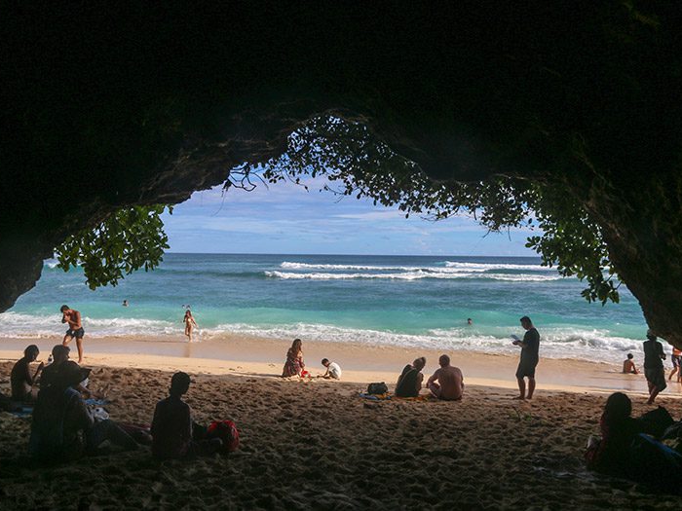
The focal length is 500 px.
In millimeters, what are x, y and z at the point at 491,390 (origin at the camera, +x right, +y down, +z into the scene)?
(3581, 3220, 11920)

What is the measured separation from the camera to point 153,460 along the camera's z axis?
549 cm

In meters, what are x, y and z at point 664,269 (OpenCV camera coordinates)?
(3.12, 0.13, 4.80)

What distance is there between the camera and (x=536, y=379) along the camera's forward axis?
48.9ft

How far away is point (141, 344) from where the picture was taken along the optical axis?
20.1 metres

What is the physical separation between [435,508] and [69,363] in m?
4.04

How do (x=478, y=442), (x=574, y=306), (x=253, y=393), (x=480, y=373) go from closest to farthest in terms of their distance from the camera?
1. (x=478, y=442)
2. (x=253, y=393)
3. (x=480, y=373)
4. (x=574, y=306)

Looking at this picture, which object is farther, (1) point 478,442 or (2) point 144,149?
(1) point 478,442

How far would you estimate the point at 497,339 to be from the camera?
76.7ft

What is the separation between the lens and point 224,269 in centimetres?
6292

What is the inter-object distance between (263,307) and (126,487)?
2957 cm

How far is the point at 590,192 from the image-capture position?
5.20 metres

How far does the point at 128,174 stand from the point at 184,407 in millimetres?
2722

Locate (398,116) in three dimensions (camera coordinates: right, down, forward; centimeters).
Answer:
(65, -155, 561)

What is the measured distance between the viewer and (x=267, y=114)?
20.4ft

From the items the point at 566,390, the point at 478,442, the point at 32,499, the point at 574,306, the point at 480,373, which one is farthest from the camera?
the point at 574,306

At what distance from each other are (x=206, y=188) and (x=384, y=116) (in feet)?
10.4

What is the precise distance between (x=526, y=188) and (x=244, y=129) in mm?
4423

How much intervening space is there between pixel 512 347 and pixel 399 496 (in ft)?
58.5

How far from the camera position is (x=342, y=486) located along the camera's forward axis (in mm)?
5130

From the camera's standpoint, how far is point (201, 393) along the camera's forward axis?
31.7 ft

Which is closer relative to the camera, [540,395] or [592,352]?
[540,395]

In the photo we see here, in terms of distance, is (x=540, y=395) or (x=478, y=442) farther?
(x=540, y=395)
